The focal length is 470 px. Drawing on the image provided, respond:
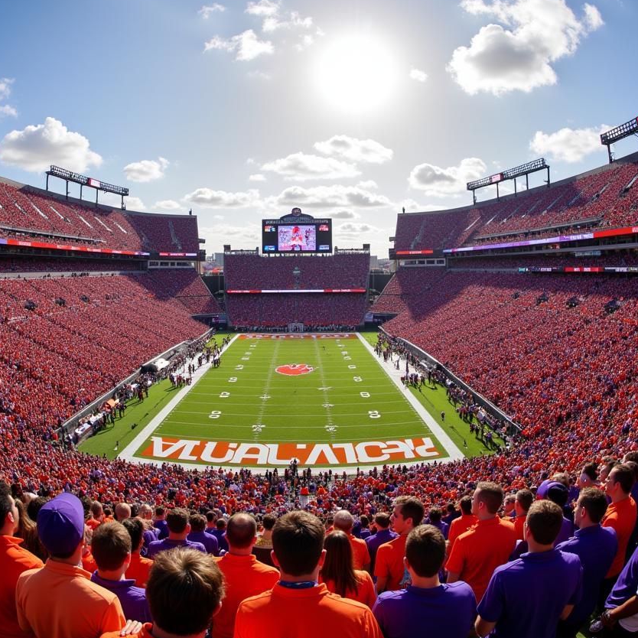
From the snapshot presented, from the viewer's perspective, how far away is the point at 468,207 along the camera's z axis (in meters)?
73.4

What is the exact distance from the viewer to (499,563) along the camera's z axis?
4.77 meters

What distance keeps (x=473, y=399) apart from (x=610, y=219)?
2029cm

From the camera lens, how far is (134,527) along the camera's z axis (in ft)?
16.0

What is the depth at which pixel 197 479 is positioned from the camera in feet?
57.6

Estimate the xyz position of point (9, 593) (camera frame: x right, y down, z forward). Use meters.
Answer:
(-2.30, 2.03, 3.47)

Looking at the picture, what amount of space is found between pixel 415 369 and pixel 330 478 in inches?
796

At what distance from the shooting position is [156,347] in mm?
40858

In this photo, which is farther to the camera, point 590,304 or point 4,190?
point 4,190

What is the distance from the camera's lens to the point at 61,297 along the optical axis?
131 ft

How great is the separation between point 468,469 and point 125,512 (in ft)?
43.9

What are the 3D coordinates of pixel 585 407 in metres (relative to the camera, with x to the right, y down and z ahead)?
(11.31, 3.75, 20.82)

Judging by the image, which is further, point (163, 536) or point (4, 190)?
point (4, 190)

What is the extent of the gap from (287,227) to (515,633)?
6677cm

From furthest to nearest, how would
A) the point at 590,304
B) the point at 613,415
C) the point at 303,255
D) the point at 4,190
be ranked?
the point at 303,255, the point at 4,190, the point at 590,304, the point at 613,415

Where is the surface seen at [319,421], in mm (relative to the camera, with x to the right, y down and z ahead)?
(-16, 5824, 27078)

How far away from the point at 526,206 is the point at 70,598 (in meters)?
63.7

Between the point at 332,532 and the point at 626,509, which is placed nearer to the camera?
the point at 332,532

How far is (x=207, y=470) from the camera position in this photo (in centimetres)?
1986

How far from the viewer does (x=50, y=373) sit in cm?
2616

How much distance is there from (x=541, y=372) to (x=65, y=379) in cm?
2671

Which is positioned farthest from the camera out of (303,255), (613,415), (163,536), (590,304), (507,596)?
(303,255)

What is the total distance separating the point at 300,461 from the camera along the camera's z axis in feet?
72.2
